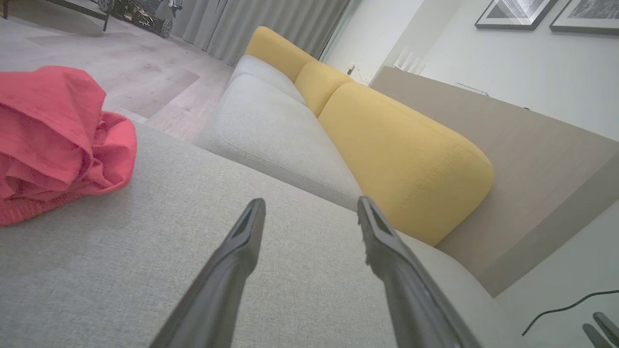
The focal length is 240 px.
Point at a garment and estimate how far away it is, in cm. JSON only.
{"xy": [53, 139], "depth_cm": 17.6}
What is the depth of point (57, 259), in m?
0.181
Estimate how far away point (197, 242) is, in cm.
26.2
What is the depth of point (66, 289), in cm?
17.0
